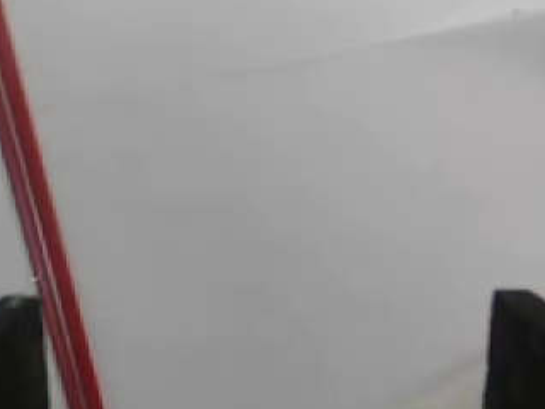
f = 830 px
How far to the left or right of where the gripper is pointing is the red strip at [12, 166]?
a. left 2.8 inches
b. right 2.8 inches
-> a. left 2.8 inches
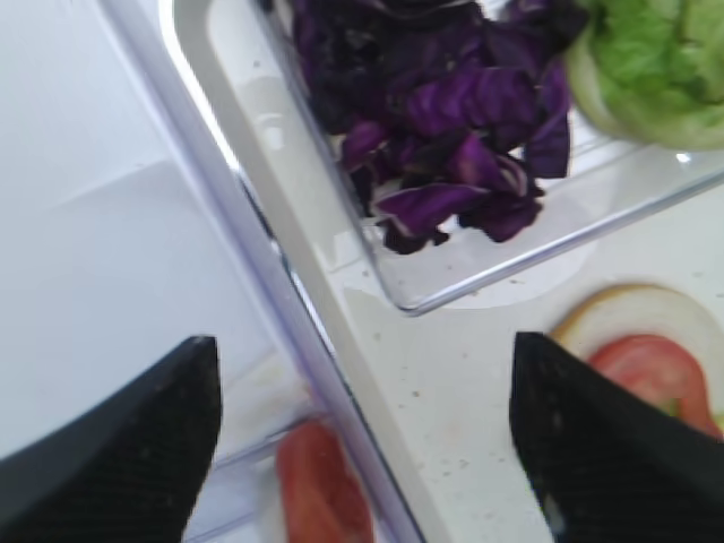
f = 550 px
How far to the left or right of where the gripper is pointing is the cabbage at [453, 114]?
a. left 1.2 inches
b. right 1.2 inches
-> b. right 1.2 inches
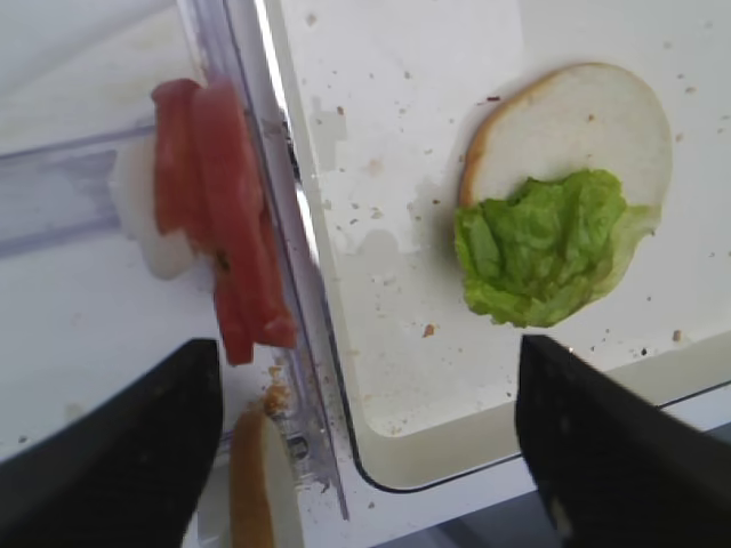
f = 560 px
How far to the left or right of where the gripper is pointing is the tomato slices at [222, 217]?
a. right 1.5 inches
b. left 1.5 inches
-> b. left 1.5 inches
